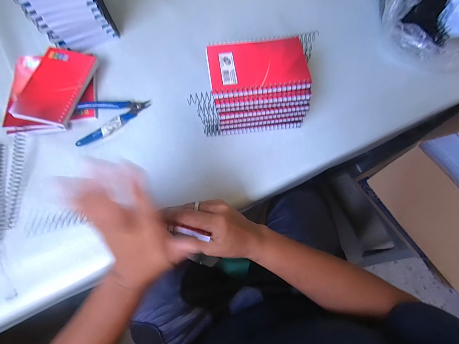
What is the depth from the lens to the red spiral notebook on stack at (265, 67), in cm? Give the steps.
Edge pixels: (209, 73), (307, 61)
Physical span parallel to the image plane ~ 13.2 cm
Span in the image = sqrt((307 - 209)**2 + (73 - 61)**2) = 99 px
Focal length ~ 230 px
Depth = focal length * physical span / span in the image = 230 * 13.2 / 99 = 30.7 cm
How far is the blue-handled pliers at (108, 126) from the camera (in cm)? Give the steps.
Edge pixels: (80, 146), (148, 100)
Physical span parallel to the image plane ~ 13.3 cm
Span in the image = sqrt((148 - 80)**2 + (146 - 100)**2) = 82 px
Depth = focal length * physical span / span in the image = 230 * 13.3 / 82 = 37.3 cm
